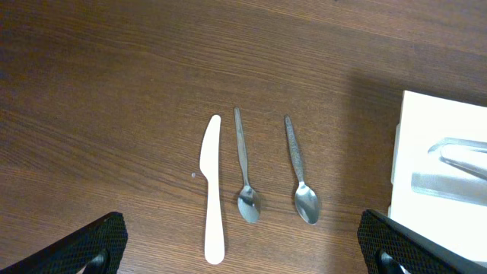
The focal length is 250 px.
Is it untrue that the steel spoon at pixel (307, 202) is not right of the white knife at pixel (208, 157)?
yes
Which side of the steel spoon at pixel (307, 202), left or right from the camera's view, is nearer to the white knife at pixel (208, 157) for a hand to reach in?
left
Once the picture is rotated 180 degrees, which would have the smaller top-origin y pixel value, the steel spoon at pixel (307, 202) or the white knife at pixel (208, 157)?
the steel spoon
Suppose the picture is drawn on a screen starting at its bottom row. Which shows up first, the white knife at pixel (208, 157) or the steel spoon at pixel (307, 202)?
the steel spoon
